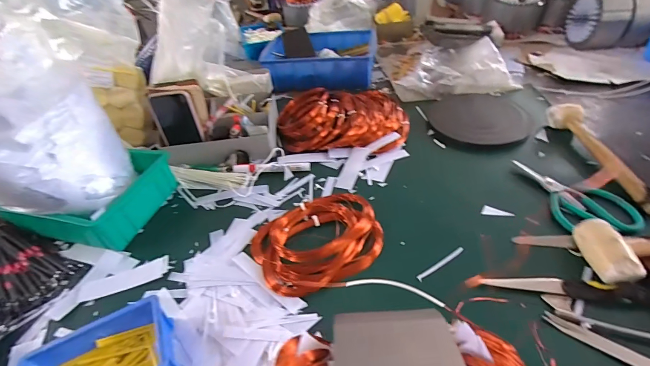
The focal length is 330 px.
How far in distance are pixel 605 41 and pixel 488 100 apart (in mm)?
525

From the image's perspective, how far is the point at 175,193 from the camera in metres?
0.622

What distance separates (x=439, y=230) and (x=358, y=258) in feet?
0.423

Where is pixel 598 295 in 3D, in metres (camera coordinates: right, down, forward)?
(0.315, 0.129, 0.378)

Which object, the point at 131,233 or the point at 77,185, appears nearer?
the point at 77,185

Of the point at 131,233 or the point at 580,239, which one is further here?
the point at 131,233

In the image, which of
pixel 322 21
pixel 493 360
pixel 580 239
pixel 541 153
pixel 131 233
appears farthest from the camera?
pixel 322 21

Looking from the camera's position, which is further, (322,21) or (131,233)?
(322,21)

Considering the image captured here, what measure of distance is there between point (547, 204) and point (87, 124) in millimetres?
740

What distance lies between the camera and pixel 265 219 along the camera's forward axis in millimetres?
545

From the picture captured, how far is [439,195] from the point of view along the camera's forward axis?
54.8 cm

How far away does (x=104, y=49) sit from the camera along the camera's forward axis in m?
0.632

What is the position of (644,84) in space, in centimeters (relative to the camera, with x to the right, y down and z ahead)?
(75.0, -23.2, 77.2)

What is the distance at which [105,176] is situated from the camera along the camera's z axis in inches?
20.82

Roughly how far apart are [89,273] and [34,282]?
0.075 m

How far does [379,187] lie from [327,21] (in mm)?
702

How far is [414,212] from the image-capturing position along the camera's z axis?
526 mm

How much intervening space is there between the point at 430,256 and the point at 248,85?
1.549ft

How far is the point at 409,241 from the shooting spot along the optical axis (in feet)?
1.583

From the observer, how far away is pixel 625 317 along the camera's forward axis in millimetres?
394

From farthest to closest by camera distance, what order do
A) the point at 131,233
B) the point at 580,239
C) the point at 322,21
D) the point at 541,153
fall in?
the point at 322,21 > the point at 541,153 > the point at 131,233 > the point at 580,239

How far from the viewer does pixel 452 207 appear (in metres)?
0.524

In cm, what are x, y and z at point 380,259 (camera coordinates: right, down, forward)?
(7.9, 10.8, 46.8)
